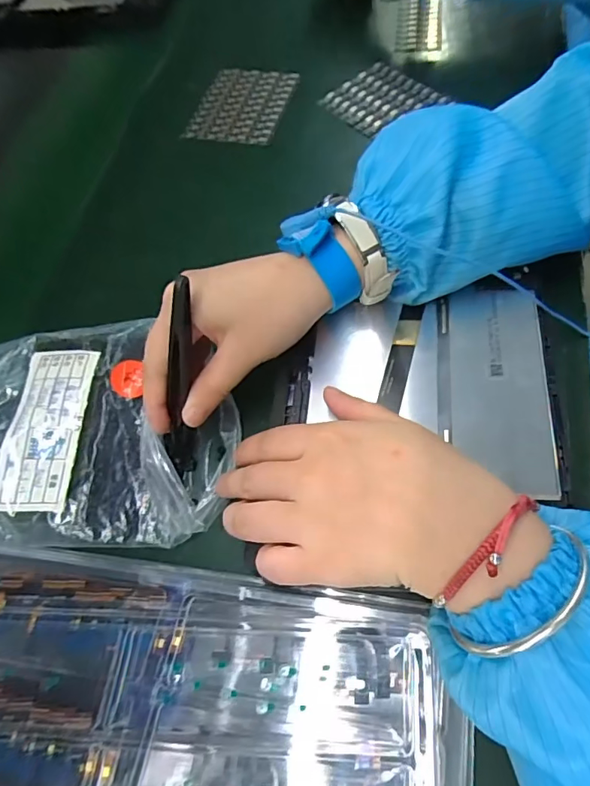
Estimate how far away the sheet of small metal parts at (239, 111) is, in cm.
42.8
